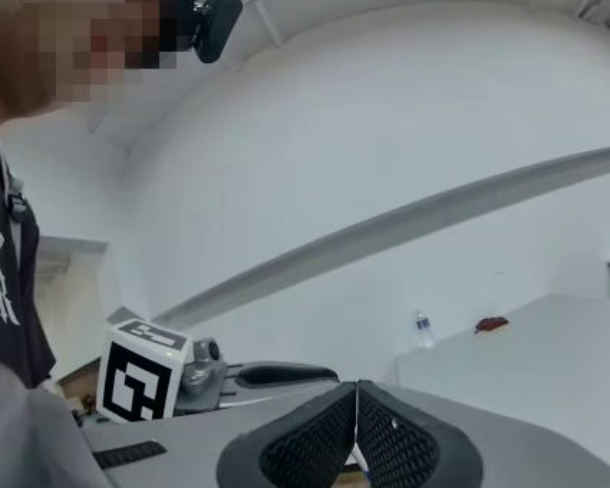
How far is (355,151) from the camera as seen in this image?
1004 millimetres

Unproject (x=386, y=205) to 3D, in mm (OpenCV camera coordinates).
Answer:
(356, -176, 916)

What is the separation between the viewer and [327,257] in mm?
1109

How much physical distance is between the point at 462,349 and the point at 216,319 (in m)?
1.367

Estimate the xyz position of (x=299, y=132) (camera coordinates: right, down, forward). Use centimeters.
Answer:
(-4.4, -58.8, 112.2)

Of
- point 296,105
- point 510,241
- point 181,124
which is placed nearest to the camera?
point 510,241

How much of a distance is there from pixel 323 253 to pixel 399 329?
0.552m

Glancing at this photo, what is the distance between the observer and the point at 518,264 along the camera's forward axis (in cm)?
78.1

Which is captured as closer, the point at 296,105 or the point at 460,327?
the point at 460,327

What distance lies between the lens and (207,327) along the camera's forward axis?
4.303ft

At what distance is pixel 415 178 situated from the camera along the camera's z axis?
0.892 meters

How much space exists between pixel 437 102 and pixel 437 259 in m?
0.819

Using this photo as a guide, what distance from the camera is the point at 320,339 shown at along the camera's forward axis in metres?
1.068

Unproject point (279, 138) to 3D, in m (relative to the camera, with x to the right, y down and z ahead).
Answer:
(-0.150, -0.569, 1.157)

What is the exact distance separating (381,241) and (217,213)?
899mm

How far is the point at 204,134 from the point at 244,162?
0.460 metres

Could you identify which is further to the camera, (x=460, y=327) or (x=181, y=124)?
(x=181, y=124)

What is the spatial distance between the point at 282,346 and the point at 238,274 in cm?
45.8

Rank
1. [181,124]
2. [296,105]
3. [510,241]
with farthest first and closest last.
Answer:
[181,124], [296,105], [510,241]

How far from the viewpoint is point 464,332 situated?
824 millimetres

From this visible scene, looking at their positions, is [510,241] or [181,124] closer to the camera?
[510,241]

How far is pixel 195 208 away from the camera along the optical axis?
1287 mm

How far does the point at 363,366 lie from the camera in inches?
38.42
